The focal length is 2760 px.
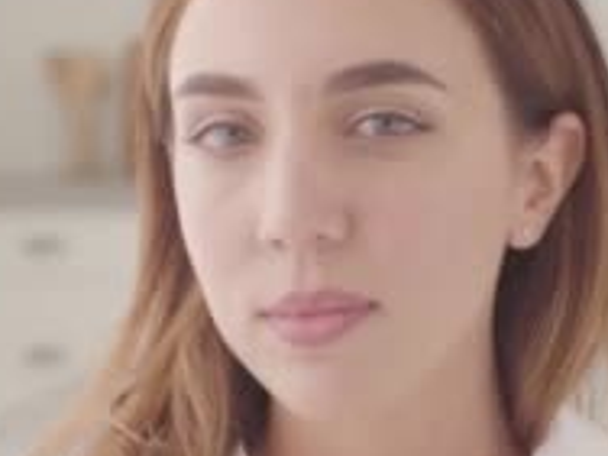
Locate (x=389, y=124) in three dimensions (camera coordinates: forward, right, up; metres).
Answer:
(1.43, 0.04, 0.05)

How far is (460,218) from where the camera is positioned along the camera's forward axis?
1.44m

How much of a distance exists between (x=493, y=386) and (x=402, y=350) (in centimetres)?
22

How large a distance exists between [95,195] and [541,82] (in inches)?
173

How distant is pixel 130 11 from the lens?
6.43 m

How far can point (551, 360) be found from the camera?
1.62 meters

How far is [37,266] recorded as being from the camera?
5.77 meters

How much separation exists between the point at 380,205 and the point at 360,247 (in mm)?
24

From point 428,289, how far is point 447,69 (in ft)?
0.39

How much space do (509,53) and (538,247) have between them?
18 centimetres

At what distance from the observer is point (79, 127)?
6339 millimetres

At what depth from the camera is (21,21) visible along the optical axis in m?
6.46

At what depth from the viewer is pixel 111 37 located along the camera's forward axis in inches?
253

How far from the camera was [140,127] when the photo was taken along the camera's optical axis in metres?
1.55

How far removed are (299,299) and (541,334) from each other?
0.90 ft

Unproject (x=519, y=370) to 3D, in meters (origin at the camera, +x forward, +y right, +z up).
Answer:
(1.63, 0.13, -0.08)

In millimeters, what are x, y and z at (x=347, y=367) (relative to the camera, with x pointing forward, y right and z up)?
(1414, 22, -71)

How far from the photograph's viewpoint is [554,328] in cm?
162
